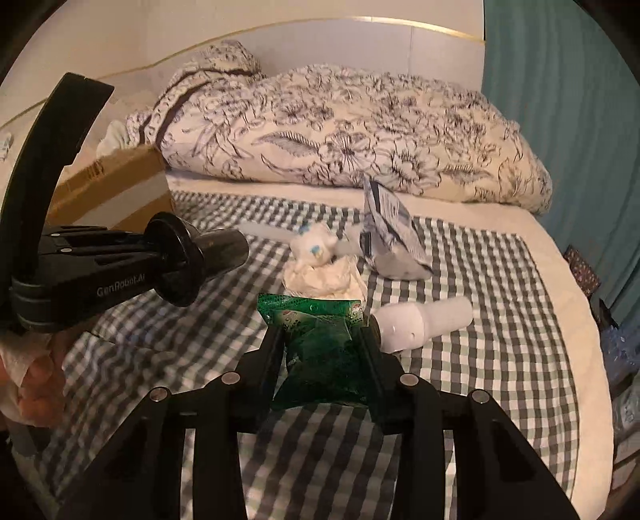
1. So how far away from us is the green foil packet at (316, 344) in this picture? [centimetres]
10.7 centimetres
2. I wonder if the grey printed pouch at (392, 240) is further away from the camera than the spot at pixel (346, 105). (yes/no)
No
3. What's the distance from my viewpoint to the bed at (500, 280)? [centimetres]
26.0 centimetres
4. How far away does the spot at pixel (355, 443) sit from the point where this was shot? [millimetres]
140 millimetres
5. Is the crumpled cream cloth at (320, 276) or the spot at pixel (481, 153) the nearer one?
The crumpled cream cloth at (320, 276)
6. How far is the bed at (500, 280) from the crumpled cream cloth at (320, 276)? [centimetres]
23.7 centimetres
